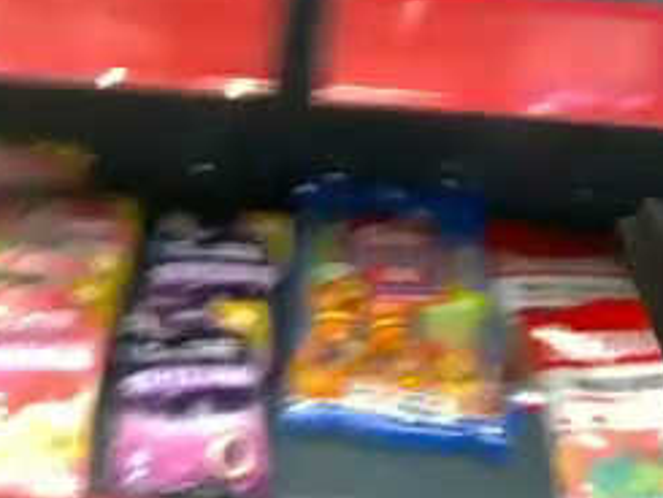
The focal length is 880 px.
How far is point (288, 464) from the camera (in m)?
0.616
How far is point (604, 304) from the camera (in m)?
0.685
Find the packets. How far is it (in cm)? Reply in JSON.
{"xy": [198, 345], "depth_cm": 66.1}
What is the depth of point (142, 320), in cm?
67.7
